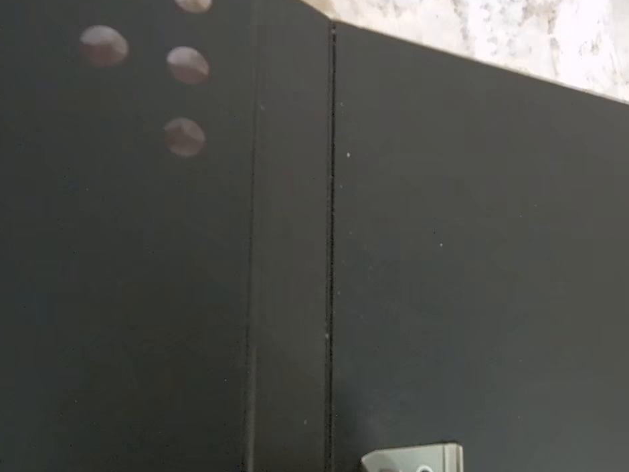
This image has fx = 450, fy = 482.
**does the spot at pixel <520, 276> sit closer to the lens than the spot at pixel <76, 238> does
(yes/no)**
no

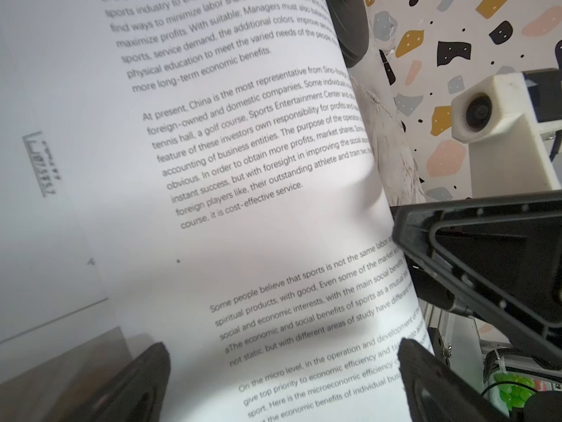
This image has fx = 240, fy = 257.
**does the spot at pixel <8, 309> sit closer to the lens than the spot at pixel <143, 188> does
(yes/no)**
yes

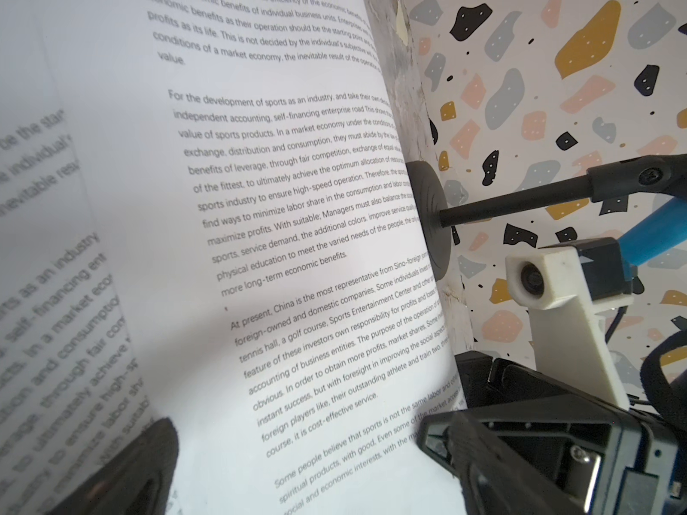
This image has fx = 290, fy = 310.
**does the spot at pixel <559, 22> sit closer to the lens than the spot at pixel <374, 95> does
(yes/no)**
no

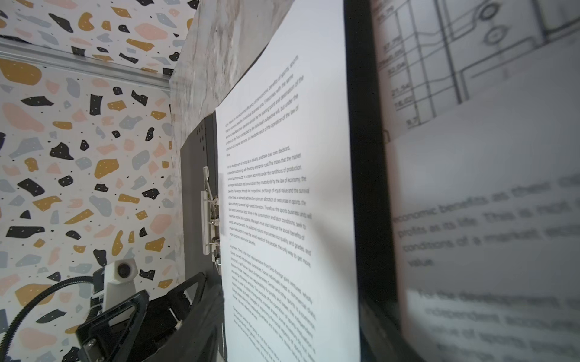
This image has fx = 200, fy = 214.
**does the spot at pixel <98, 171> sit closer to the lens than the spot at pixel <314, 349> does
(yes/no)**
no

